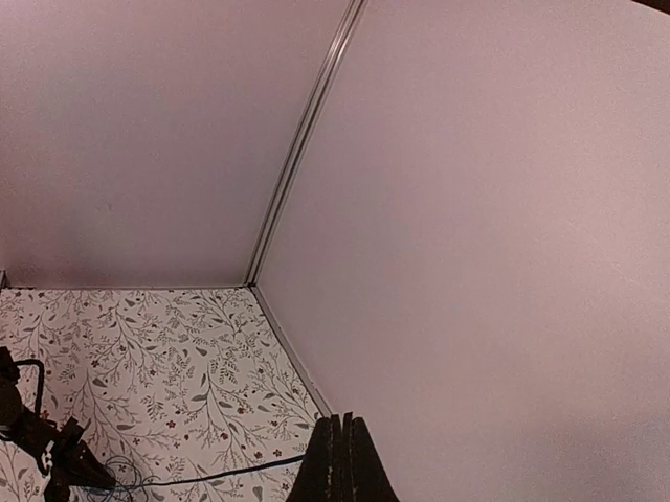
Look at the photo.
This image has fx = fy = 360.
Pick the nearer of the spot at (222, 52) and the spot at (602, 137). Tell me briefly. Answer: The spot at (602, 137), it seems.
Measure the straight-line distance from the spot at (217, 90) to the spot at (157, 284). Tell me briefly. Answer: Roughly 21.8 inches.
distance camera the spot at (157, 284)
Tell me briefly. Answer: Depth: 36.1 inches.
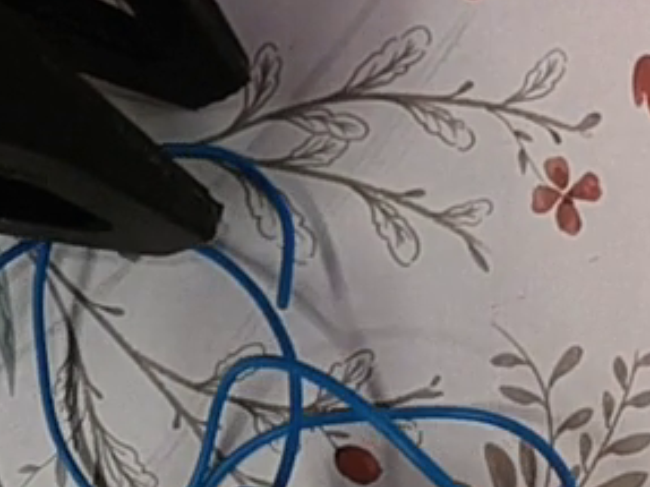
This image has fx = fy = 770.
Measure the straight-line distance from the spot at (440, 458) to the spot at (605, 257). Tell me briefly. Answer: Roughly 1.7 inches.
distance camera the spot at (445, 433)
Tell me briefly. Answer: Depth: 4.8 inches.
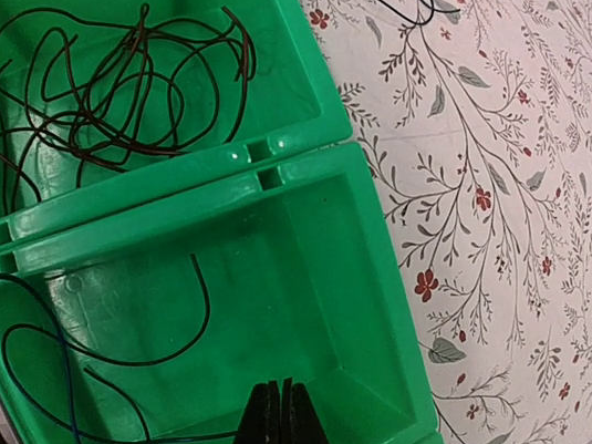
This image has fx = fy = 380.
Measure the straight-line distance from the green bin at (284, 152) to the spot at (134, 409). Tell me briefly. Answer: Roughly 6.1 inches.
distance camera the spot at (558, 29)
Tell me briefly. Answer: Depth: 11.6 inches.
